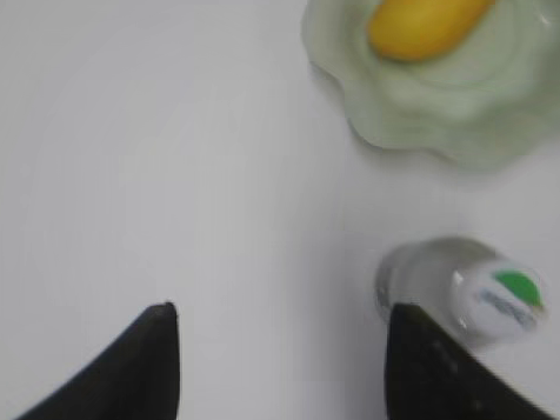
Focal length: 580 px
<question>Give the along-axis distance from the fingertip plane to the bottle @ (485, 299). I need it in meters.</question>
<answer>roughly 0.091 m</answer>
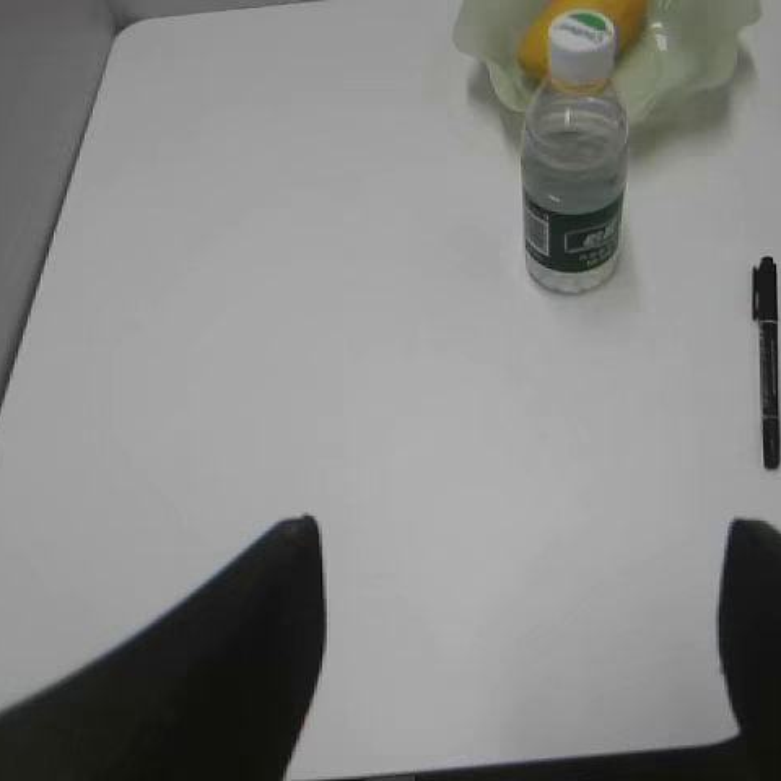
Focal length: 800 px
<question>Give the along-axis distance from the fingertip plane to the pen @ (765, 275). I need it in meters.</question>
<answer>roughly 0.379 m</answer>
